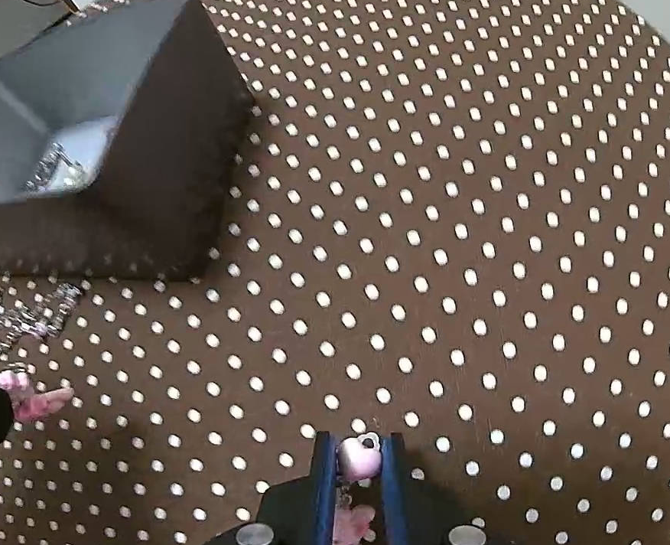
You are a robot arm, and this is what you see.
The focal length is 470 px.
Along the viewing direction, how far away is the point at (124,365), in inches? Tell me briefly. The camera sees the point at (124,365) at a depth of 8.1 inches.
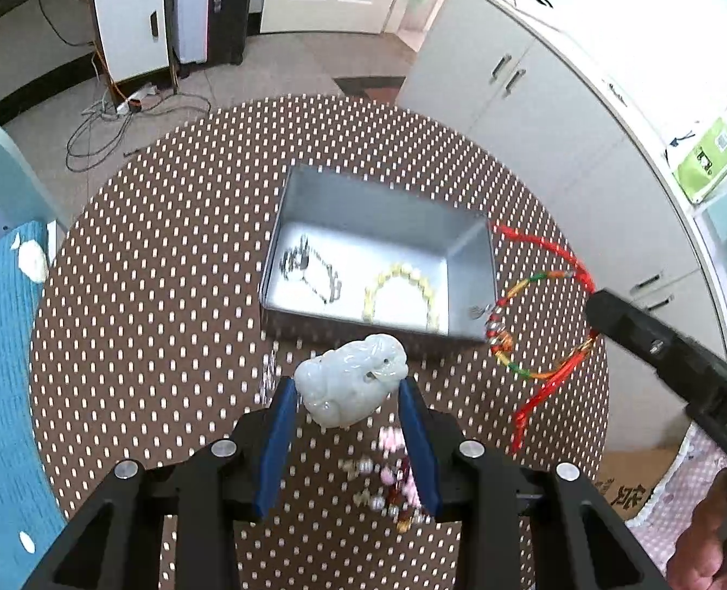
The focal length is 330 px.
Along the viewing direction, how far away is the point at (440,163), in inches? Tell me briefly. The camera sees the point at (440,163) at a depth of 14.4 inches.
